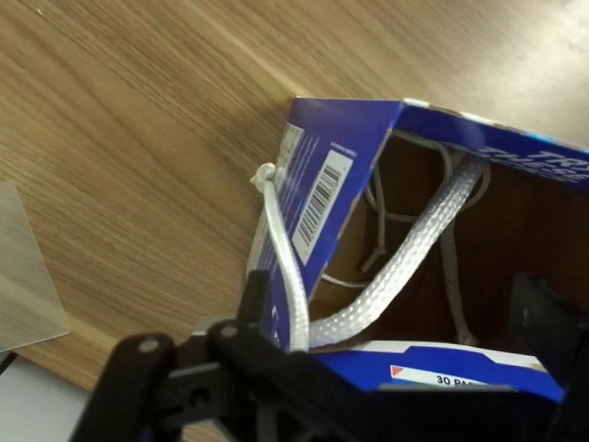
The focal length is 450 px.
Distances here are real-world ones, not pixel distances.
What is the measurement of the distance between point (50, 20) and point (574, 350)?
37.7 cm

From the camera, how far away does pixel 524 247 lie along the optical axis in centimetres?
41.7

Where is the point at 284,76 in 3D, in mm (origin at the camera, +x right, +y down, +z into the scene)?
(-7, -116, 362)

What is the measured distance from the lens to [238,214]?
384mm

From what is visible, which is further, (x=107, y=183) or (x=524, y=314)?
(x=107, y=183)

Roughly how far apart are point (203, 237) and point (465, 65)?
10.44 inches

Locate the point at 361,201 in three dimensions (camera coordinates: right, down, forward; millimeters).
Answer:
(59, -18, 393)

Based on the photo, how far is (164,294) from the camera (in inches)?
15.39

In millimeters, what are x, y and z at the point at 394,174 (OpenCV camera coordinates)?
(87, -40, 389)

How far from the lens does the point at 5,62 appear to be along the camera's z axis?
335mm

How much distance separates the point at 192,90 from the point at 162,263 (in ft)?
0.473

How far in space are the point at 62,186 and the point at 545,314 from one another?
347 millimetres

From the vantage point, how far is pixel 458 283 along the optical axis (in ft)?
1.379

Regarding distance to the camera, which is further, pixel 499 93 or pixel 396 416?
pixel 499 93

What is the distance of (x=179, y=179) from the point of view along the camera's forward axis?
0.370 m

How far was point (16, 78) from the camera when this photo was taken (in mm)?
338

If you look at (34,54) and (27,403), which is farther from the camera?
(27,403)

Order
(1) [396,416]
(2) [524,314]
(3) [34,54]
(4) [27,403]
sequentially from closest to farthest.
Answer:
1. (1) [396,416]
2. (2) [524,314]
3. (3) [34,54]
4. (4) [27,403]

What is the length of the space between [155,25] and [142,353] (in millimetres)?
305

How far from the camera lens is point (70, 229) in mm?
368

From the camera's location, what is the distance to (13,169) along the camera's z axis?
352 mm

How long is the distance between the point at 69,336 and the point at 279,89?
0.272m

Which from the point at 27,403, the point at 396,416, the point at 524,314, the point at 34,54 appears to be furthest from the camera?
the point at 27,403
